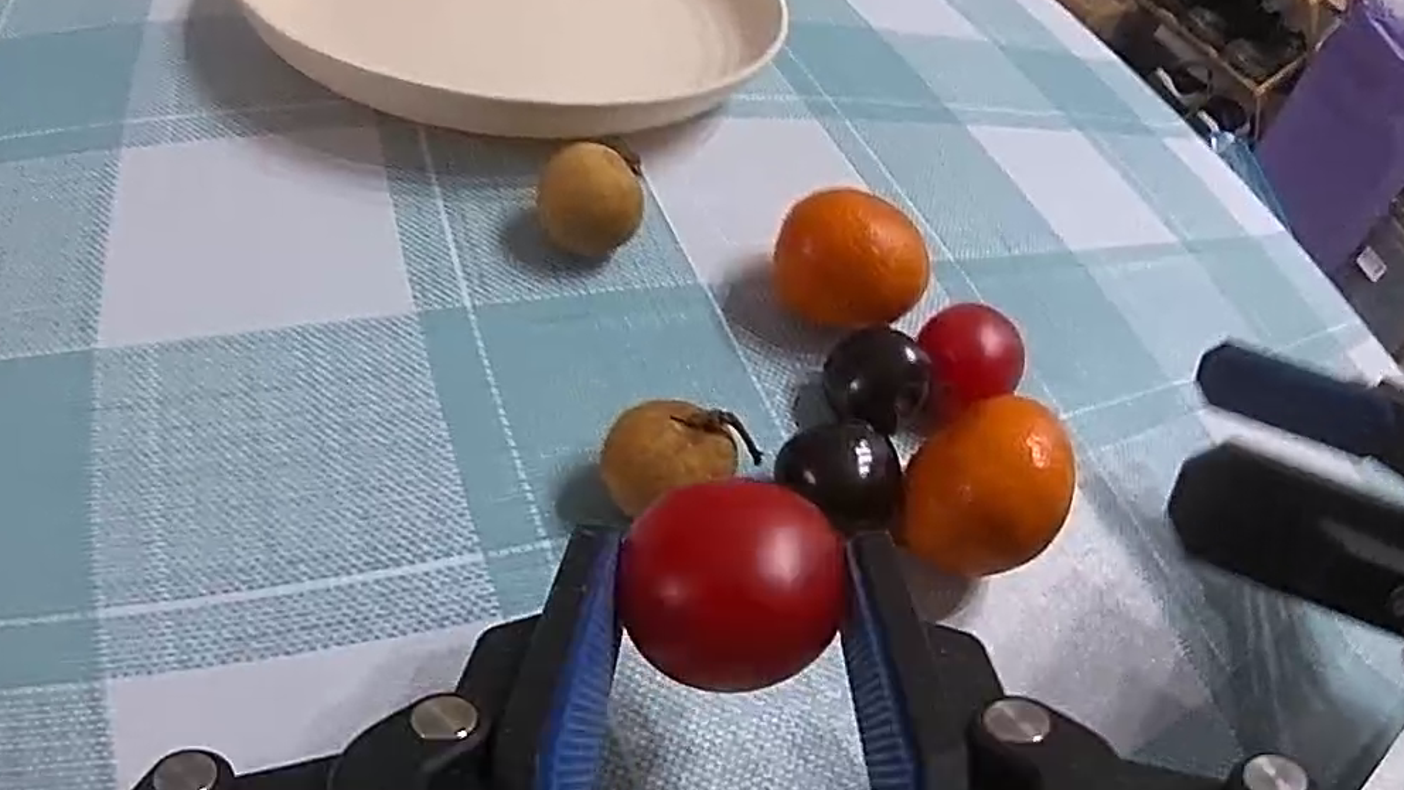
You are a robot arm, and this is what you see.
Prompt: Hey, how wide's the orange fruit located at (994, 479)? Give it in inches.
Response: around 1.6 inches

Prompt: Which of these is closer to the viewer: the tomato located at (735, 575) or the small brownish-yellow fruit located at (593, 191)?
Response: the tomato

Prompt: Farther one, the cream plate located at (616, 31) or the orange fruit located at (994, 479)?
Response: the cream plate

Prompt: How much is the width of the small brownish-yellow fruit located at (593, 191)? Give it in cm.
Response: around 2.7 centimetres

